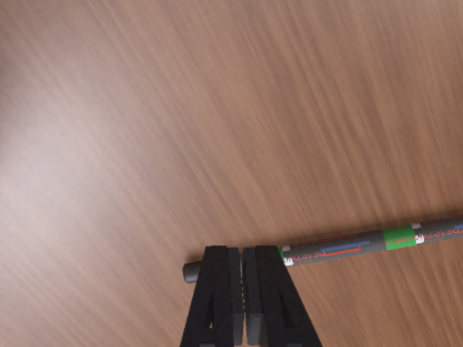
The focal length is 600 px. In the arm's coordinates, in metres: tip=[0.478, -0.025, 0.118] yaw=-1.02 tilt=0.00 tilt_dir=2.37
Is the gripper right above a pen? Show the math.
Pen: pixel (383, 239)
Spot straight below the gripper: (221, 43)
Error right in the picture ≈ 0.068 m
Error up in the picture ≈ -0.086 m
Picture right, in the arm's axes = (cos(yaw), sin(yaw)) = (cos(-1.02), sin(-1.02)) = (0.523, -0.852)
Picture up, in the arm's axes = (-sin(yaw), cos(yaw)) = (0.852, 0.523)
Move = error right · picture right + error up · picture up = 0.068 · (0.523, -0.852) + (-0.086) · (0.852, 0.523) = (-0.038, -0.103) m
New position = tip + move = (0.478, -0.025) + (-0.038, -0.103) = (0.440, -0.128) m
Length of the move = √((-0.038)² + (-0.103)²) = 0.110 m
Lined up (within 0.02 m)? 0.110 ≥ 0.02, so no
